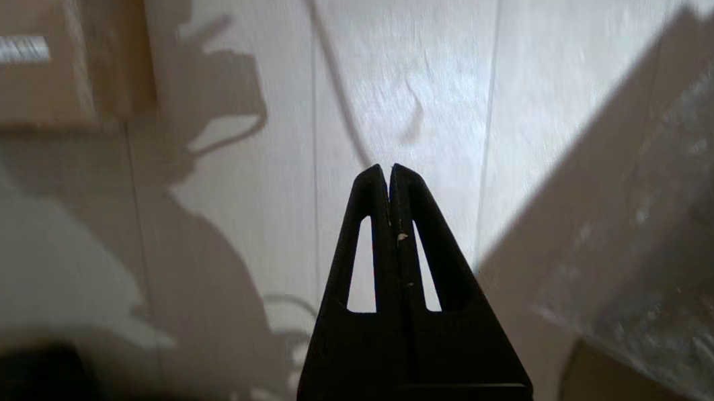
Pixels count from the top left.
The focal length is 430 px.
**Question:** What distance is point column 79, row 78 from the camera at? Tell me briefly.
**Answer:** Point column 79, row 78 appears at a camera distance of 30.4 centimetres.

**Question:** What distance is point column 425, row 84 from the camera at? Tell me briefly.
**Answer:** Point column 425, row 84 appears at a camera distance of 49.1 centimetres.

**Question:** What distance is point column 15, row 221 from the camera at? Tell me briefly.
**Answer:** Point column 15, row 221 appears at a camera distance of 48.8 centimetres.

**Question:** What distance is point column 82, row 13 from the camera at? Tell me briefly.
**Answer:** Point column 82, row 13 appears at a camera distance of 29.9 centimetres.

**Question:** What distance is point column 563, row 368 from the camera at? Tell me briefly.
**Answer:** Point column 563, row 368 appears at a camera distance of 65.0 centimetres.

**Question:** What distance is point column 241, row 108 from the camera at? Tell me briefly.
**Answer:** Point column 241, row 108 appears at a camera distance of 47.9 centimetres.

